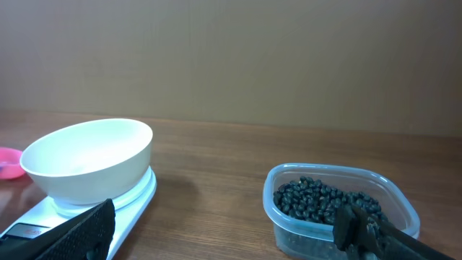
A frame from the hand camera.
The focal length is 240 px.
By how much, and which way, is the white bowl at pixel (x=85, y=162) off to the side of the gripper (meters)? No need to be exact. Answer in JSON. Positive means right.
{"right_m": -0.24}
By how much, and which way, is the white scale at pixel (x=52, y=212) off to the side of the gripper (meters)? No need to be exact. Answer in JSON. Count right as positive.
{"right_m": -0.24}
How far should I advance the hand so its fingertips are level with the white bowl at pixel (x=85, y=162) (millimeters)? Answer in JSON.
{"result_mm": 256}
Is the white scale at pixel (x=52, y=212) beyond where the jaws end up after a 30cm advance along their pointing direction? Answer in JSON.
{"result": false}
